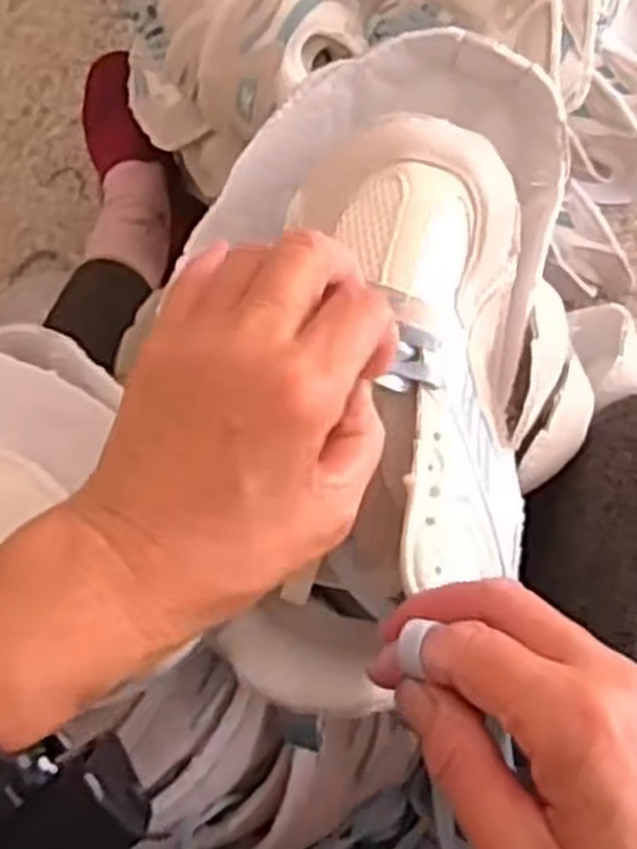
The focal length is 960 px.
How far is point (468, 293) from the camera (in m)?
0.357
